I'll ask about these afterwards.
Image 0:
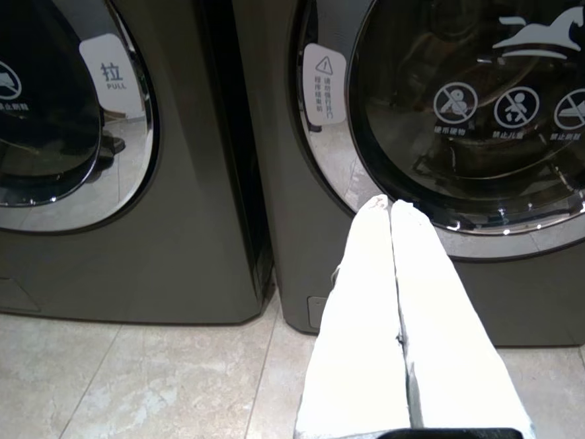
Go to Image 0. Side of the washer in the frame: right.
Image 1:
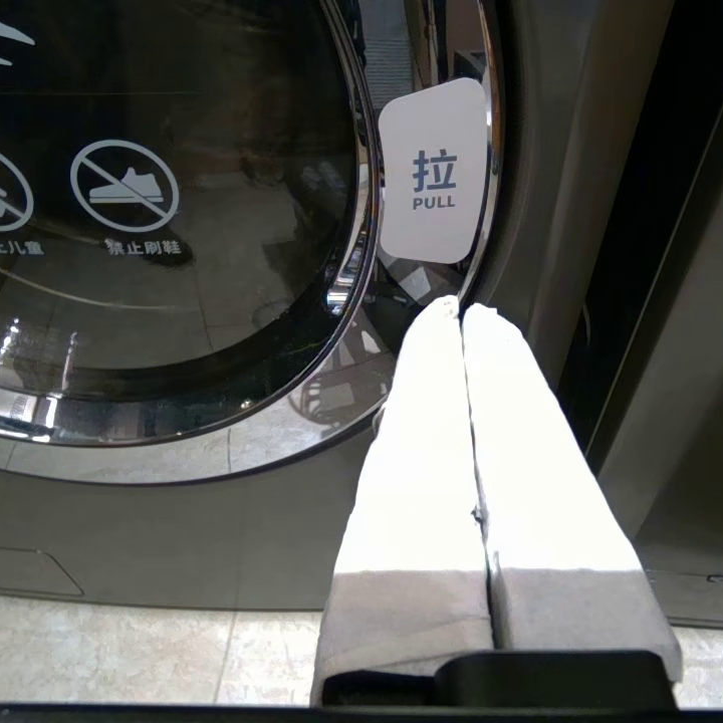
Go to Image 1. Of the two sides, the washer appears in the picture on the left.
